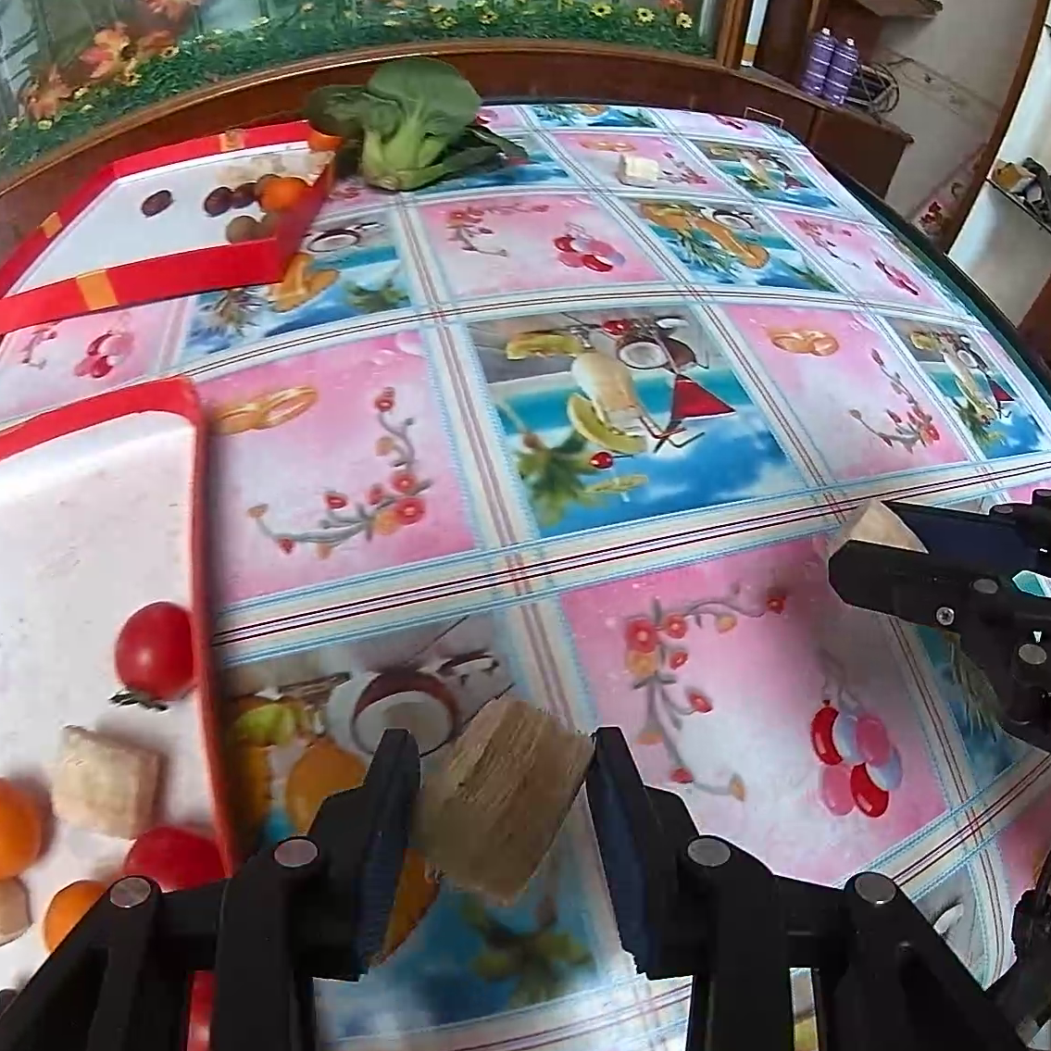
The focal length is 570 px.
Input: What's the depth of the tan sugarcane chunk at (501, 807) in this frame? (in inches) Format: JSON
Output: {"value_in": 3.8}
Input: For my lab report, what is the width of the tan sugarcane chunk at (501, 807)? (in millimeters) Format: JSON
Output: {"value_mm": 25}
